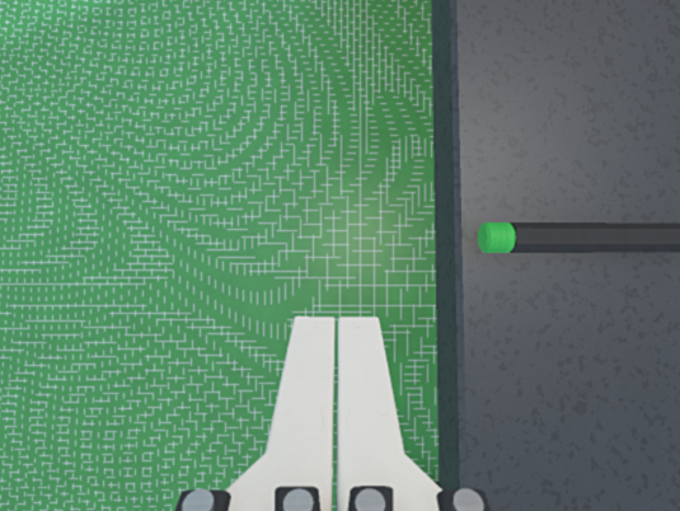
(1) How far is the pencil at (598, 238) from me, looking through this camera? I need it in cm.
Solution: The range from the camera to the pencil at (598, 238) is 15.8 cm.
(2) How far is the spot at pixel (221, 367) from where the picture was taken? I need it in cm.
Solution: Relative to the camera, the spot at pixel (221, 367) sits at a depth of 89.2 cm.
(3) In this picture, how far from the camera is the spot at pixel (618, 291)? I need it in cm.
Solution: Seen from the camera, the spot at pixel (618, 291) lies at a depth of 16.8 cm.
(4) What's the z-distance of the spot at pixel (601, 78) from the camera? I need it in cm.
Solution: The distance between the camera and the spot at pixel (601, 78) comes out to 17.3 cm.
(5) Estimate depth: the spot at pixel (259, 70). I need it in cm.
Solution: Relative to the camera, the spot at pixel (259, 70) sits at a depth of 93.2 cm.
